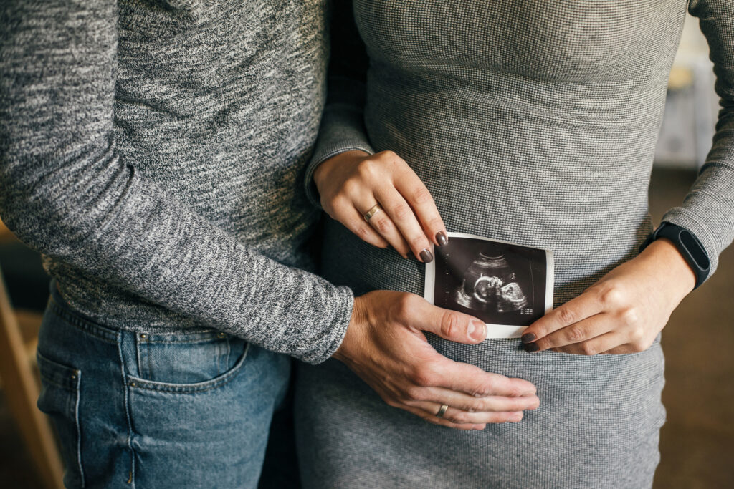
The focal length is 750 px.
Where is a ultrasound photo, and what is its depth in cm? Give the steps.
Pixel: (492, 282)
Opposite edges: (426, 266), (552, 297)
Apparent size = √((552 − 426)² + (297 − 266)²) = 130 px
Physical size ≈ 11.1 cm
Depth = focal length × physical size ÷ apparent size = 750 × 11.1 ÷ 130 = 64.0 cm
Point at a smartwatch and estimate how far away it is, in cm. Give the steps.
Pixel: (684, 248)
Opposite edges: (659, 226), (709, 270)
Apparent size = √((709 − 659)² + (270 − 226)²) = 67 px
Physical size ≈ 5.7 cm
Depth = focal length × physical size ÷ apparent size = 750 × 5.7 ÷ 67 = 63.8 cm
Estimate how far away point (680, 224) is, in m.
0.631
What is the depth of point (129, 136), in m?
0.611
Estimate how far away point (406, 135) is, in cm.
67.4
